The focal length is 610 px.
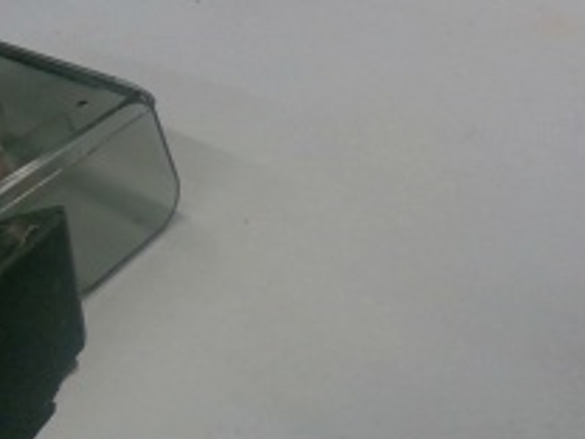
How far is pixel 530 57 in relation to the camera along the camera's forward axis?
0.893 feet

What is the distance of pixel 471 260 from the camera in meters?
0.19

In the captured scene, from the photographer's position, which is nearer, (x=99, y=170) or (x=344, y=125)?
(x=99, y=170)

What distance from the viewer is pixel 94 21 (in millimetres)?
382

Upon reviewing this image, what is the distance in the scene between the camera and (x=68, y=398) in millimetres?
174

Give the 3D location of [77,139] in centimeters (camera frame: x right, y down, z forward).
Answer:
(-6.3, -2.4, 18.5)

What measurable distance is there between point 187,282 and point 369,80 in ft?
0.44

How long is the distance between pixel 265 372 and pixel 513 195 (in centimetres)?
10.4

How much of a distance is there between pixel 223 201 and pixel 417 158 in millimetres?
75

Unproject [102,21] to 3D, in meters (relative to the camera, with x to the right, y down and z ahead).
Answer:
(-0.115, -0.121, 0.380)

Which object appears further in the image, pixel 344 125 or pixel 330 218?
pixel 344 125

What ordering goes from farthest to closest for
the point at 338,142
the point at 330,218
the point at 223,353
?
the point at 338,142, the point at 330,218, the point at 223,353

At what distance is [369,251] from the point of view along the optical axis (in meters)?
0.20

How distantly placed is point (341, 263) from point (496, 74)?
0.13m

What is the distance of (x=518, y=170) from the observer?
0.22 m

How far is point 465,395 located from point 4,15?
1.283 feet

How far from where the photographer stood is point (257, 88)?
28.9 centimetres

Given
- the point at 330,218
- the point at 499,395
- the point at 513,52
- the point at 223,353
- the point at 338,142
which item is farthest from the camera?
the point at 513,52

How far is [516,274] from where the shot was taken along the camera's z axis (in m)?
0.18

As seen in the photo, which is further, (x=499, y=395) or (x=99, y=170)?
(x=99, y=170)

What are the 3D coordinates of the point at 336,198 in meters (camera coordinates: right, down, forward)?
(0.016, -0.008, 0.221)

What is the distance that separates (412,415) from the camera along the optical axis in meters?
0.15

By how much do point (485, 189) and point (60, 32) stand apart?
0.28 metres
